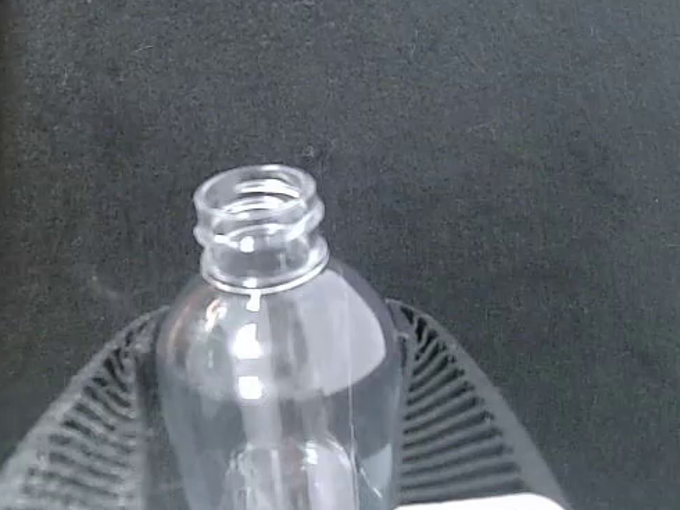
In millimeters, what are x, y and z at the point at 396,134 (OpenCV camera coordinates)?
(22, -47, 243)

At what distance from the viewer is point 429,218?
237mm

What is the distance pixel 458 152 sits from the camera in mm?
245

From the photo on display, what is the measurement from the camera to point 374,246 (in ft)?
0.76

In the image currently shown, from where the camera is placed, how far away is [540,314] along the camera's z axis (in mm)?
235

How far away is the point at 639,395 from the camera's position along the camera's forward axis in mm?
234

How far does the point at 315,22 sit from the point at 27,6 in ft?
0.36

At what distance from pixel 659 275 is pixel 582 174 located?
1.87 inches

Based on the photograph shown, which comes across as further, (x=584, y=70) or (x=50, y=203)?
(x=584, y=70)

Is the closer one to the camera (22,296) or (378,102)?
(22,296)

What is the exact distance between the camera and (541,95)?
25.7 cm

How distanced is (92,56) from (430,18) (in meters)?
0.13

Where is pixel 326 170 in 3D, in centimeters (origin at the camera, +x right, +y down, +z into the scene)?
(-0.5, -3.2, 23.6)

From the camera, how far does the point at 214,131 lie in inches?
9.16

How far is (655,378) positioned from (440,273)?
86mm

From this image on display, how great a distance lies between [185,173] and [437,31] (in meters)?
0.12

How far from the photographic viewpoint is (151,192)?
0.733ft

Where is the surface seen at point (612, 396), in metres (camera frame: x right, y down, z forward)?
(0.097, 0.050, 0.232)

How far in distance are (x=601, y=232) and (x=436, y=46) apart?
97 millimetres

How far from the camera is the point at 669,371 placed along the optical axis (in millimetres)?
237
